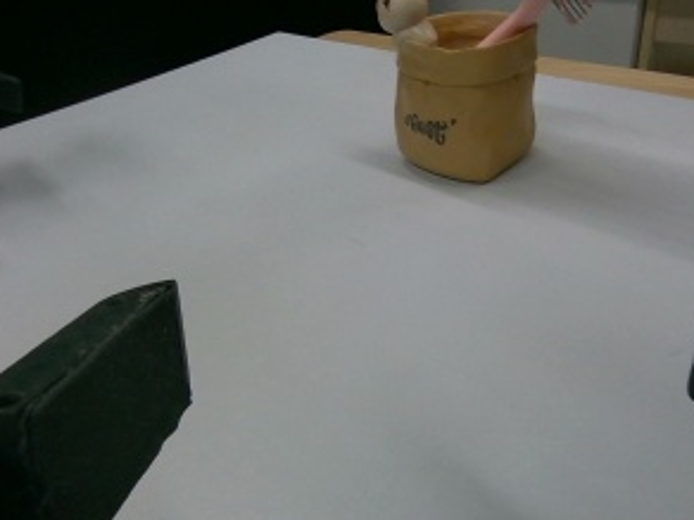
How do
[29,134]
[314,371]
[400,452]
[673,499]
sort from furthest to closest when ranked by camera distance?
[29,134] → [314,371] → [400,452] → [673,499]

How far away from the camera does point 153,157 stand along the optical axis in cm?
41.2

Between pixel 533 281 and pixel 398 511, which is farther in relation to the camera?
pixel 533 281

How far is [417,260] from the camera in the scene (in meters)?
0.249

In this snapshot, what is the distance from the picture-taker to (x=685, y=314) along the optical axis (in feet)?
0.624

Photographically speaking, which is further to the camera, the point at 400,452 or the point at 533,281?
the point at 533,281

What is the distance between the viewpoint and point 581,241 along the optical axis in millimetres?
237

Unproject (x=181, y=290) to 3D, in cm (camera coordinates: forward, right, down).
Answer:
(26.4, -8.1, 1.5)

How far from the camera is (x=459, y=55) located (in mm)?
253

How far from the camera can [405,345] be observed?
20.7 centimetres

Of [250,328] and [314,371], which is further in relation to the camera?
[250,328]

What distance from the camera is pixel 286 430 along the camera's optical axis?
186 mm

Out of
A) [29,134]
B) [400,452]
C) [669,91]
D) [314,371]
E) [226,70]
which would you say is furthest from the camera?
[226,70]

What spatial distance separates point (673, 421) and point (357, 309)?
0.127 meters

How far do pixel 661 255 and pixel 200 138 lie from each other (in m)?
0.343

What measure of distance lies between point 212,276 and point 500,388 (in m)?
0.156

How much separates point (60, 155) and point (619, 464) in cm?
46.1

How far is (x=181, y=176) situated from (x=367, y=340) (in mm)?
222

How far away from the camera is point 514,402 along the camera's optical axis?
0.576ft

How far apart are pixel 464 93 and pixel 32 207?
0.996ft

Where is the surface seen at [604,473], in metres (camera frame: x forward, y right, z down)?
(0.149, 0.078, 0.065)

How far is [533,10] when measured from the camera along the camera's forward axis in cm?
25.3

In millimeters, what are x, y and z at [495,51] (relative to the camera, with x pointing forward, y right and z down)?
(250, 74, -103)
